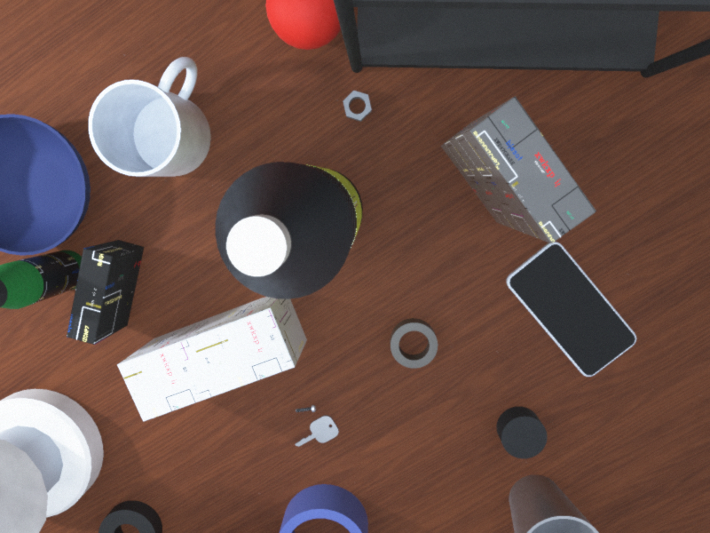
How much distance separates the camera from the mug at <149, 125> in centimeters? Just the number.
57.6
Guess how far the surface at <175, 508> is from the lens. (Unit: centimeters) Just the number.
64.8
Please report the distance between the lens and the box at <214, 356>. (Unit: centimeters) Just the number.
52.2
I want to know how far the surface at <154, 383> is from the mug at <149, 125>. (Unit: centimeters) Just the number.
26.1
